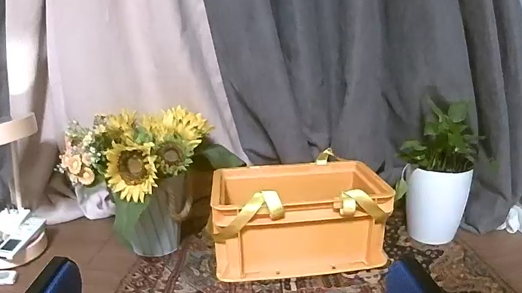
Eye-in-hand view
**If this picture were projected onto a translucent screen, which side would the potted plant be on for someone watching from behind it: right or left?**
left

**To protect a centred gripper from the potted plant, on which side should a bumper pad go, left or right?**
right

